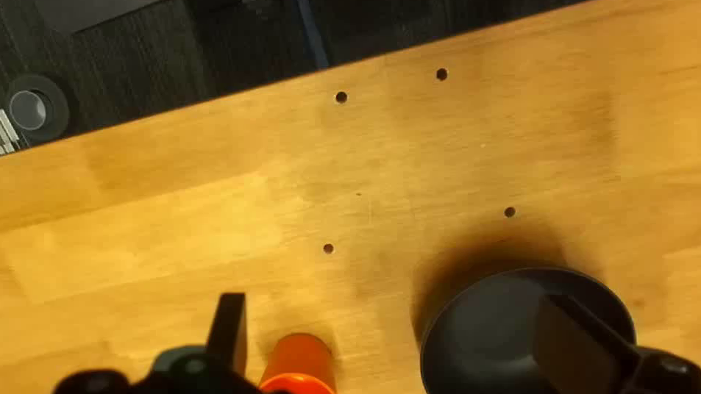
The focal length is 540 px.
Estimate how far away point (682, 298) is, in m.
0.48
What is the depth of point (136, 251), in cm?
50.9
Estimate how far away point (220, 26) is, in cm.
116.4
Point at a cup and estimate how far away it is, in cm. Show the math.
Position in the image: (302, 356)
Edges: (269, 354), (336, 383)
Size in pixels = √((336 − 269)² + (383 − 354)²) = 73 px
Actual size ≈ 6.9 cm
Depth = focal length × actual size ÷ size in pixels = 540 × 6.9 ÷ 73 = 51.0 cm
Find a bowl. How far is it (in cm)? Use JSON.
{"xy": [474, 349], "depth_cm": 51.9}
